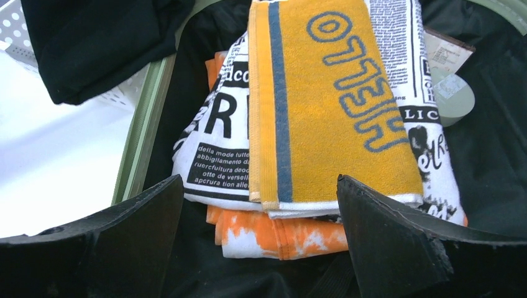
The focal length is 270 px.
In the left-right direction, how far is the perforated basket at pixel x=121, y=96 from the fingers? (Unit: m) Left by 0.191m
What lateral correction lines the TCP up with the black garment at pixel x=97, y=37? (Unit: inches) Left by 6.0in
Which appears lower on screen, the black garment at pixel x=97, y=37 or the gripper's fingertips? The gripper's fingertips
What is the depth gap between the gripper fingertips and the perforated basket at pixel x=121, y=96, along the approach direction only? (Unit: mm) 207mm
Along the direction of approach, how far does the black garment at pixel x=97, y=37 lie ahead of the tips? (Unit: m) 0.157m
